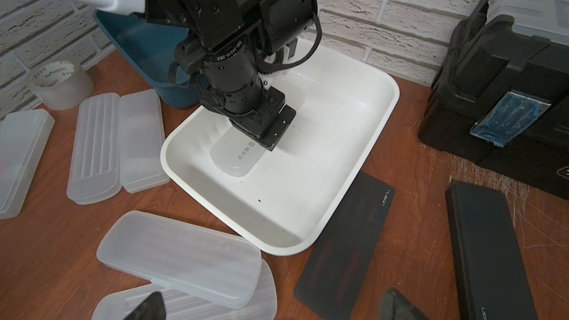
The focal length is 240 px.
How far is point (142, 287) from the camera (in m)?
0.299
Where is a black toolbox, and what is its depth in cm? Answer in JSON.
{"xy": [533, 72], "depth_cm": 26.8}
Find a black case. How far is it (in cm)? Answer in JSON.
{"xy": [346, 251], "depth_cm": 31.0}
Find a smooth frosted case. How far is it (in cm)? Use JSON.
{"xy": [183, 254], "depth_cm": 30.9}
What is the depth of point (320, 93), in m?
0.467
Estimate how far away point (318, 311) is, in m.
0.275
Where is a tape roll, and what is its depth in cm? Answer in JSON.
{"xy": [60, 83], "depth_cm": 45.6}
